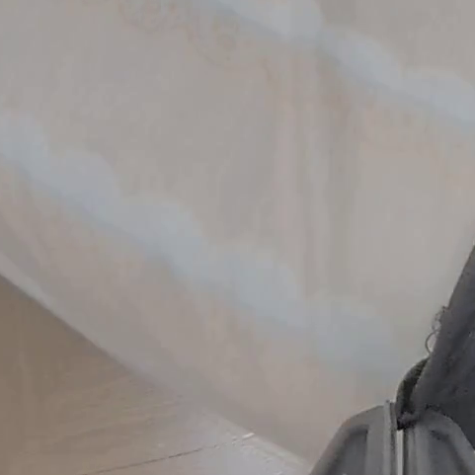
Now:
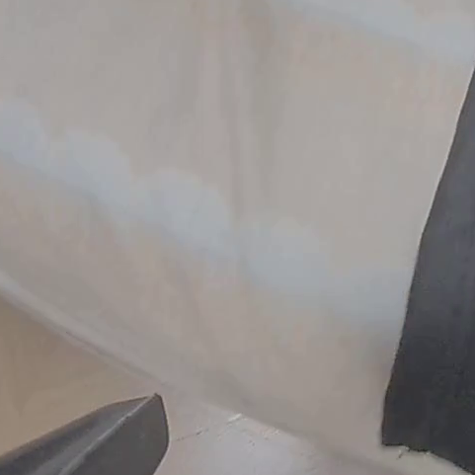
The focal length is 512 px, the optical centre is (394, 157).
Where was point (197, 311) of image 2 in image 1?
[260, 376]
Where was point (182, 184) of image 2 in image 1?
[255, 256]
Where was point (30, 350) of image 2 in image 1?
[56, 351]
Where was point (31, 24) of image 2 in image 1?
[108, 78]
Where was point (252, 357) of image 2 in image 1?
[309, 422]
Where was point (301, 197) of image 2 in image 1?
[369, 280]
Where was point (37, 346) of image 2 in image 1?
[64, 348]
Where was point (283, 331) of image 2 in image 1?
[342, 402]
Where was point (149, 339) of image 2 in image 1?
[209, 392]
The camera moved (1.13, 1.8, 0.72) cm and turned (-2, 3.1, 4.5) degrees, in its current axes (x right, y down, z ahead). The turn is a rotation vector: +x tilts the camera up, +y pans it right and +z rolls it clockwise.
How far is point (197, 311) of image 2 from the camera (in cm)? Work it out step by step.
Same point in image 1: (260, 376)
Lens distortion: too large to triangulate
Estimated depth ≈ 11.9 cm
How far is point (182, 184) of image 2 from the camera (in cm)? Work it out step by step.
Same point in image 1: (255, 256)
Lens distortion: too large to triangulate
Estimated depth ≈ 12.2 cm
